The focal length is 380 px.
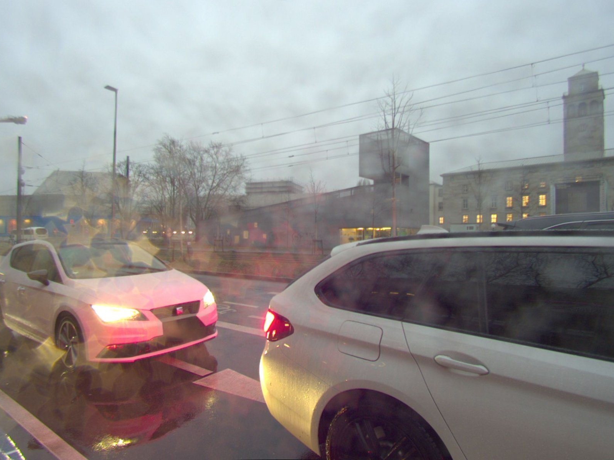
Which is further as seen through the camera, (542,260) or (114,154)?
(114,154)

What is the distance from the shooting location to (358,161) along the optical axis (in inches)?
1804

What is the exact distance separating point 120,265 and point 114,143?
605 inches

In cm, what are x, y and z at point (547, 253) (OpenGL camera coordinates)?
(108, -10, -179)

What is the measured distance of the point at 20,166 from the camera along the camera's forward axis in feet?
106

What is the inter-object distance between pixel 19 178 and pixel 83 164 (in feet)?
47.5

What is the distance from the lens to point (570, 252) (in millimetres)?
1692

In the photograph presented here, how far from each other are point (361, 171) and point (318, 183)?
20711 mm

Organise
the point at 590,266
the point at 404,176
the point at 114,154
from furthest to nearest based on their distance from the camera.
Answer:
the point at 404,176 > the point at 114,154 > the point at 590,266

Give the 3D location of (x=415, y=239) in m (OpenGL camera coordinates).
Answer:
(0.59, -0.05, -2.14)

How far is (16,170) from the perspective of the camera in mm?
32117

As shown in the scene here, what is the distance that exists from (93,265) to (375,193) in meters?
39.7

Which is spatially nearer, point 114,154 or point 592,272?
point 592,272

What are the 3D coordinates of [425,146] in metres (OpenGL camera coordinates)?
(14.93, 10.30, -49.54)

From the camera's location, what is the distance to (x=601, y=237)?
164cm

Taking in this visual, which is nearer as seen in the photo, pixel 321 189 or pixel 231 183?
pixel 321 189

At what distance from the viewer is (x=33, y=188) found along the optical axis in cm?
3322

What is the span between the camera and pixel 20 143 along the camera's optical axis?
32.2 m

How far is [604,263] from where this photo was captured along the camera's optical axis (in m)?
1.65

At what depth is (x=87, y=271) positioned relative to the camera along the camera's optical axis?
6462 mm

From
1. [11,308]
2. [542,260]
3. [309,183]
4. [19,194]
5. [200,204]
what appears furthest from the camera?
[200,204]

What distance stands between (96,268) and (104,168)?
75006 mm

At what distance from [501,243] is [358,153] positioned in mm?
45087
